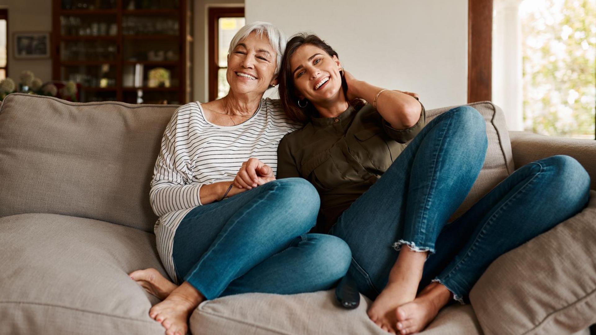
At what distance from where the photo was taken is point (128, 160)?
61.6 inches

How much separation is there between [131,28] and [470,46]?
14.4ft

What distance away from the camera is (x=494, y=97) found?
5.64m

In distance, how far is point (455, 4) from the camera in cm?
217

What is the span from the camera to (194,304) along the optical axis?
108cm

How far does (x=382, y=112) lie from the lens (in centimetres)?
141

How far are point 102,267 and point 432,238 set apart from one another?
0.78 m

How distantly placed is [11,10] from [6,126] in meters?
5.57

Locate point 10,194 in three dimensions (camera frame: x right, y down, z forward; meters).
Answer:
(-0.91, 0.09, 1.49)

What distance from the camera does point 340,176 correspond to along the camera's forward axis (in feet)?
4.70

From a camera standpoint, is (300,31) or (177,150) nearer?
(177,150)

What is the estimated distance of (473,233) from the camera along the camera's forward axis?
1130 millimetres

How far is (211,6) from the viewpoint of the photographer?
5.93 m

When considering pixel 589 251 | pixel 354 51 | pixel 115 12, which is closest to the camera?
pixel 589 251

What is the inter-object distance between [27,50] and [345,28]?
5.33 m

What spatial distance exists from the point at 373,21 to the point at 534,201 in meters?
1.40

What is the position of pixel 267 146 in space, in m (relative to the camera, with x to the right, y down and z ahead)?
(-0.10, -0.07, 1.54)

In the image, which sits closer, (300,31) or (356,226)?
(356,226)

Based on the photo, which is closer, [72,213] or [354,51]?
[72,213]

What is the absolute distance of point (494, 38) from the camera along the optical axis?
225 inches

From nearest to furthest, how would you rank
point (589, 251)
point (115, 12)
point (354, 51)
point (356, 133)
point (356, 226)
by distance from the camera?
1. point (589, 251)
2. point (356, 226)
3. point (356, 133)
4. point (354, 51)
5. point (115, 12)

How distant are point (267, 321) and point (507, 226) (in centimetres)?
57

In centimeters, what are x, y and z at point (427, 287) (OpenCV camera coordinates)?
(31, 28, 111)
